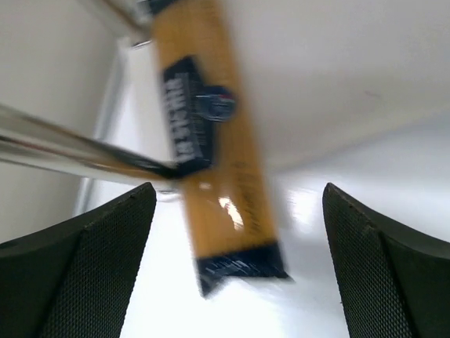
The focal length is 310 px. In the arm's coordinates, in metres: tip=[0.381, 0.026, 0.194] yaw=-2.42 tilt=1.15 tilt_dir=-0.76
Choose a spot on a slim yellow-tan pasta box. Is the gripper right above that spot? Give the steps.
Slim yellow-tan pasta box: pixel (229, 212)
Going straight down, the gripper lands at: (279, 212)
Error right in the image: about -0.032 m
Error up in the image: about -0.005 m
Image right, in the arm's axes = (cos(yaw), sin(yaw)) = (cos(-2.42), sin(-2.42)) = (-0.751, -0.661)
Image up, in the arm's axes = (-sin(yaw), cos(yaw)) = (0.661, -0.751)
Move = error right * image right + error up * image up = -0.032 * (-0.751, -0.661) + (-0.005) * (0.661, -0.751) = (0.021, 0.025) m
Goal = tip + move = (0.381, 0.026) + (0.021, 0.025) = (0.402, 0.051) m
Distance to move = sqrt(0.021^2 + 0.025^2) = 0.033 m
Lined up (within 0.02 m)? 0.033 >= 0.02, so no
